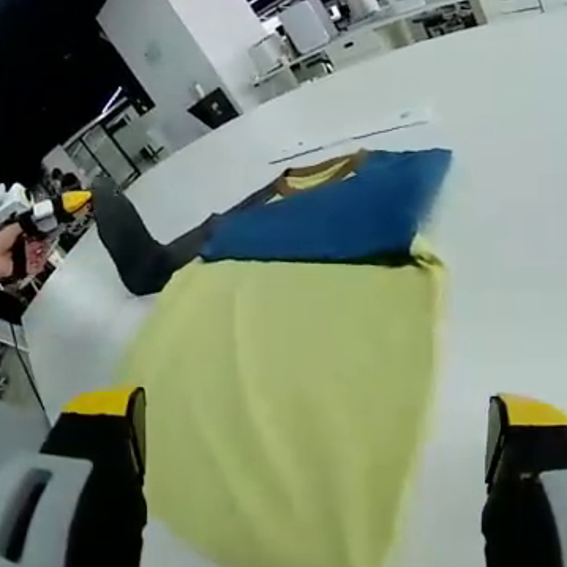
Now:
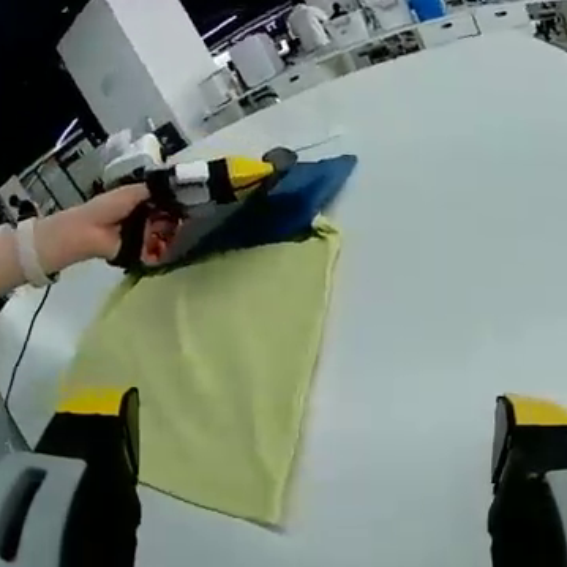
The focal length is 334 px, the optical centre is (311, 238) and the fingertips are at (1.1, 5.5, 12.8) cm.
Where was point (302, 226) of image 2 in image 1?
[399, 249]
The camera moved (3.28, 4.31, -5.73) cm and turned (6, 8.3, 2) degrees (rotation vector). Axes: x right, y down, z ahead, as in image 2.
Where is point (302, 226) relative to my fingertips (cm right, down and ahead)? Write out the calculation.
Same point in image 1: (399, 249)
Lens distortion: small
Without the rotation = (399, 249) rotated by (-6, -8.3, -2) degrees = (350, 281)
Parallax in y = 281 − 226 = 55 px
Pixels from centre = 281 − 238 = 43 px
Depth = (focal length × move down − pixels from centre × move ahead) ÷ parallax = (334 × 4.31 − 43 × (-5.73)) ÷ 55 = (1439.54 − (-246.39)) ÷ 55 = 1685.93 ÷ 55 = 30.7 cm
Right of the camera = (x − centre x) × depth ÷ focal length = (302 − 311) × 30.7 ÷ 334 = -0.8 cm
Down from the camera = (y − centre y) × depth ÷ focal length = (226 − 238) × 30.7 ÷ 334 = -1.1 cm
From the fingertips = (right, down, depth) − fingertips = (-0.8, -1.1, 30.7) − (1.1, 5.5, 12.8) = (-1.9, -6.6, 17.9) cm
Between the fingers? no
